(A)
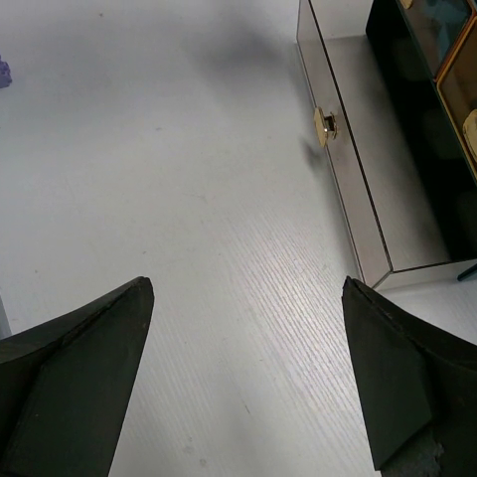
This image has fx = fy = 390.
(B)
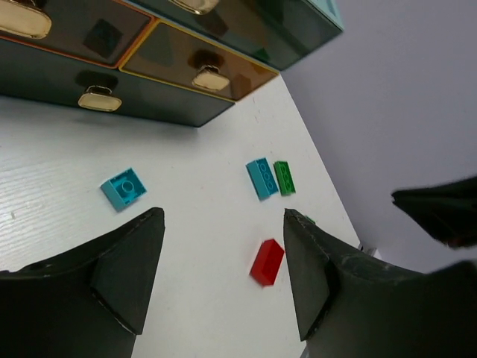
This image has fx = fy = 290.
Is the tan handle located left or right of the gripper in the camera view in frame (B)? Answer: Left.
